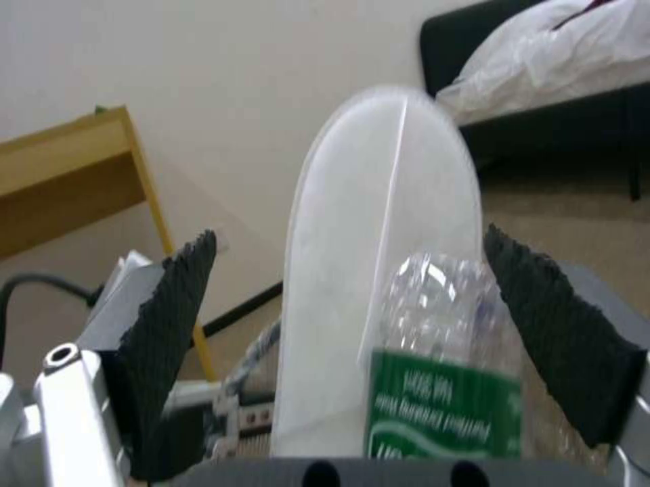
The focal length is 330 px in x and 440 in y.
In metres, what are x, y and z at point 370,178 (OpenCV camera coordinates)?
(0.028, -0.031, 0.206)

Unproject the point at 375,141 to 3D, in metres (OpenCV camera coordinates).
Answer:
(0.031, -0.049, 0.209)

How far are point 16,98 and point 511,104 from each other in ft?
6.796

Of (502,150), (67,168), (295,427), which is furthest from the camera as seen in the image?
(502,150)

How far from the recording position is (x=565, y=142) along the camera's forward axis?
4.773 ft

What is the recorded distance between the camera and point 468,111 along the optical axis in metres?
1.795

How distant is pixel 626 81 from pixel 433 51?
3.396 feet

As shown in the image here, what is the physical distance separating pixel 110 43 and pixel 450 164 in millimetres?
1565

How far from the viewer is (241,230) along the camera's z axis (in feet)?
5.343

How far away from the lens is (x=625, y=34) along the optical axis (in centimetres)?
115.2

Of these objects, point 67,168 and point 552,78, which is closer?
point 67,168

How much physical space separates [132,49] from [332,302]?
154.2 centimetres

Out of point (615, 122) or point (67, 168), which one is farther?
point (615, 122)

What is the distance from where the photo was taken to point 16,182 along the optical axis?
0.927 m

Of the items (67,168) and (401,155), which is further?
(67,168)

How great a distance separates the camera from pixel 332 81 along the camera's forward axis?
178.2 centimetres

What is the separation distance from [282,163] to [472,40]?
1412 mm

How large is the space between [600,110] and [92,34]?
202.1cm

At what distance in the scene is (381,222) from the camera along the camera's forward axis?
0.201 metres

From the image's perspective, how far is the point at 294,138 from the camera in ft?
5.627

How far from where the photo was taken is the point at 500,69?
1.624 m

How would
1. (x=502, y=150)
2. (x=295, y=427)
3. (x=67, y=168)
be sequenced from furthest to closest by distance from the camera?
(x=502, y=150)
(x=67, y=168)
(x=295, y=427)

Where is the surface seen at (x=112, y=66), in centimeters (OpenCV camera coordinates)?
(-86.8, -54.0, 132.6)
